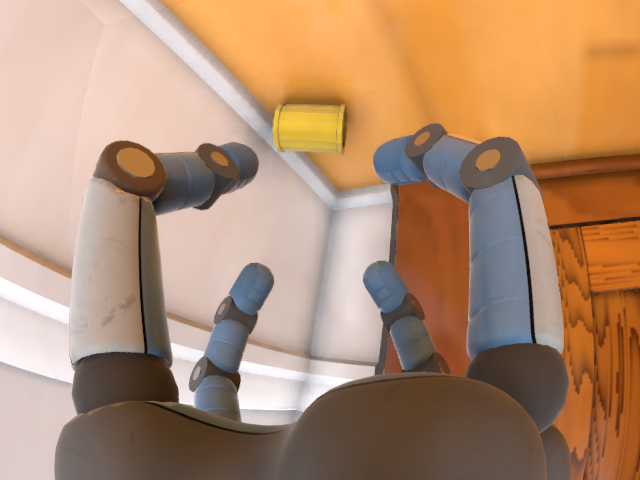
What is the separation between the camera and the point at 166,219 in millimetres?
214

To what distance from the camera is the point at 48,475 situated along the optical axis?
0.11 meters

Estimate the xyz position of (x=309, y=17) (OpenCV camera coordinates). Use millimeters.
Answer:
(-8, -171, 203)

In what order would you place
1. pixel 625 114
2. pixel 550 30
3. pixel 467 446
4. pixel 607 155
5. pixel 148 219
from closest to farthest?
pixel 467 446 < pixel 148 219 < pixel 550 30 < pixel 625 114 < pixel 607 155

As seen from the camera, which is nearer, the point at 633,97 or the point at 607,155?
the point at 633,97

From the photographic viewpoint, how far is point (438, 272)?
29.7 cm

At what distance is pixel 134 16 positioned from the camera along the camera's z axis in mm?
180

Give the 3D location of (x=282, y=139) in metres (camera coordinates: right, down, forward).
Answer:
(-0.034, -0.091, 0.278)

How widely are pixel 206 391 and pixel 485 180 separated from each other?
0.476 feet

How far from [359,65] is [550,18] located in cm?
16.4

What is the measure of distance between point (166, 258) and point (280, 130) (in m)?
0.15

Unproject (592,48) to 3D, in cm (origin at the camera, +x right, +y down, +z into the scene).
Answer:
(21.8, -15.3, 15.4)

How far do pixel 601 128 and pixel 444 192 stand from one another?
0.639ft

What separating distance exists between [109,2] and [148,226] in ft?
0.77

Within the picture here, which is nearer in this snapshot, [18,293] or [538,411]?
[538,411]

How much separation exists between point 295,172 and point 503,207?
1.016 feet

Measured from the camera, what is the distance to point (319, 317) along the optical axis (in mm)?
369

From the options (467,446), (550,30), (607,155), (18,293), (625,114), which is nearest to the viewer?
(467,446)

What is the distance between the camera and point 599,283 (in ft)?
0.72

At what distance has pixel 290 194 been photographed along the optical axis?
35.0 cm

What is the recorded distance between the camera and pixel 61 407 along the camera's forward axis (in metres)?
0.14

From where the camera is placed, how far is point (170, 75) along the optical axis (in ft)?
0.71
